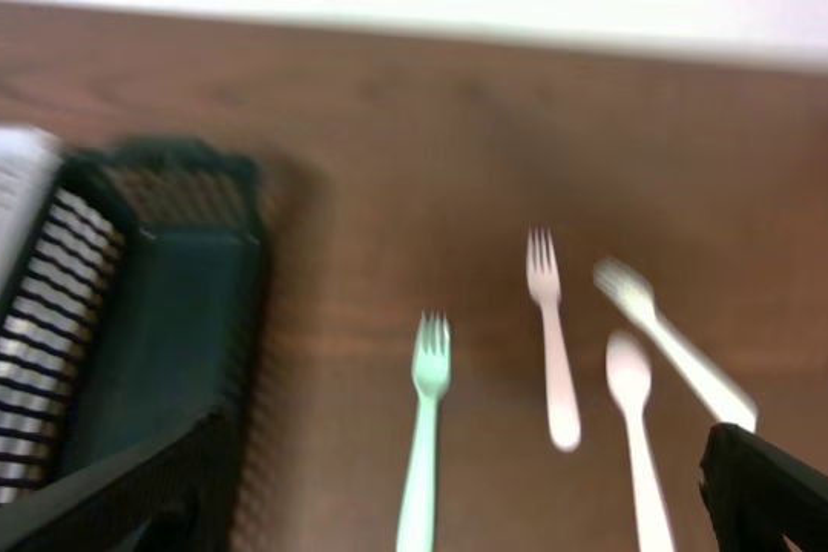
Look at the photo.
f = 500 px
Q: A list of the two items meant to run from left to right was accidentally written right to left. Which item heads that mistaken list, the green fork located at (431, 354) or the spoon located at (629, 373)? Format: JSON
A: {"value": "the spoon"}
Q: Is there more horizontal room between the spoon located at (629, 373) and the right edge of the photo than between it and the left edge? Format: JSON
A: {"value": "no"}
